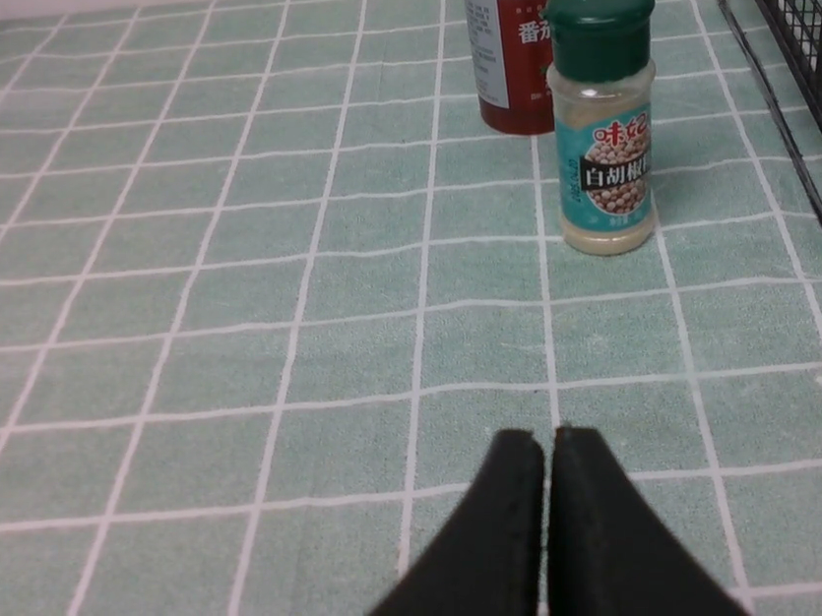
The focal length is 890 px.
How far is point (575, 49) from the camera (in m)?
0.30
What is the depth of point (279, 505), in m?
0.28
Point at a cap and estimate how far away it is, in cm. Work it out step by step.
Location: (599, 9)
Endpoints: (550, 28), (649, 28)
Size in pixels = 649 - 550 = 99 px
Real size ~ 3.3 cm
Distance from the camera = focal length * real size / size in pixels = 890 * 3.3 / 99 = 29.7 cm
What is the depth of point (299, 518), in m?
0.28
